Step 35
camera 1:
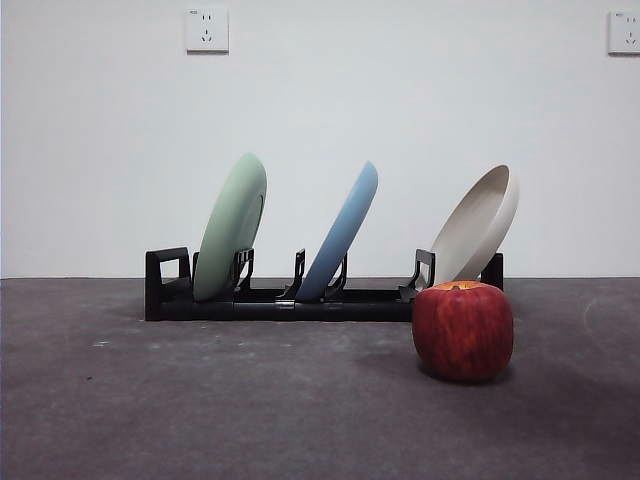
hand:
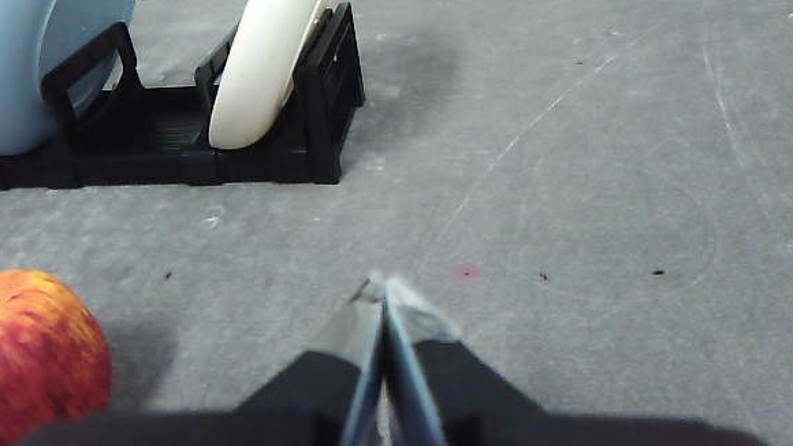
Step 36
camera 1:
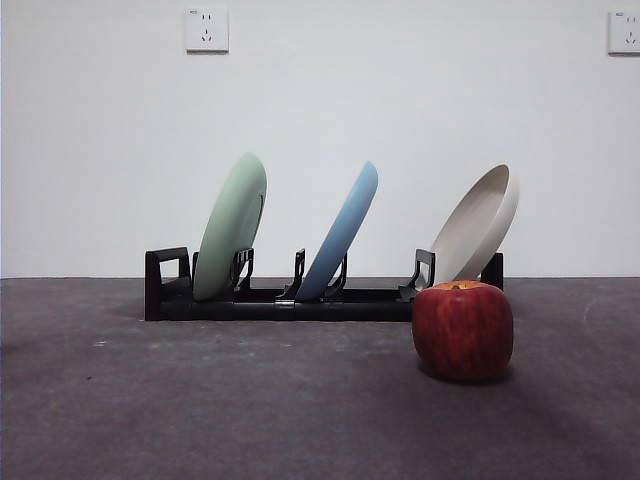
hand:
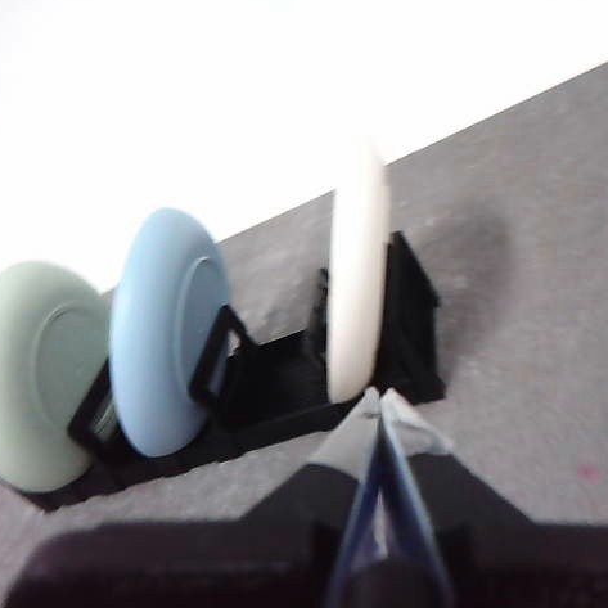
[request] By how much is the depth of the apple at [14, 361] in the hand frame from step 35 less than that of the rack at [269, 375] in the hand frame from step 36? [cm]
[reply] 32.0 cm
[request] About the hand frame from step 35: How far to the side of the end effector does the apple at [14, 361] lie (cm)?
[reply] 12.6 cm to the left
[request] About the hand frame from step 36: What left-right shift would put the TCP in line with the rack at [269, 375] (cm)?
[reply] 10.2 cm to the left
